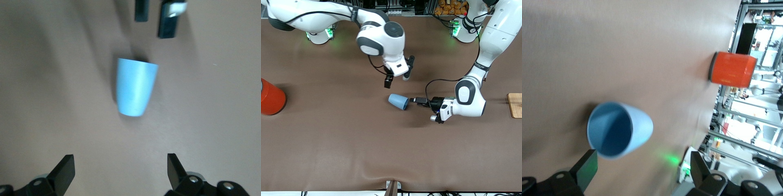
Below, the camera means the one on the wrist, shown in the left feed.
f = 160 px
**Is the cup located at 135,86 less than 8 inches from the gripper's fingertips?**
yes

